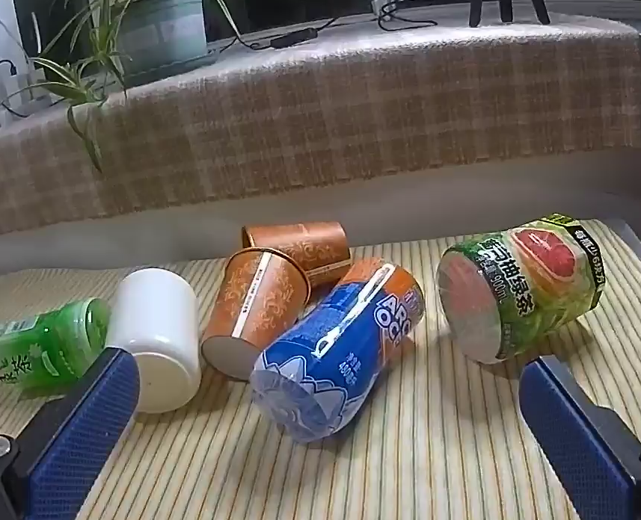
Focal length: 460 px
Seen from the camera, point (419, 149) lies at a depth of 45.3 cm.
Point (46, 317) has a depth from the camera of 33.7 cm.
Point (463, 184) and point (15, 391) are 49.7 cm apart.
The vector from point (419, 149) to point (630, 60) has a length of 25.8 cm.
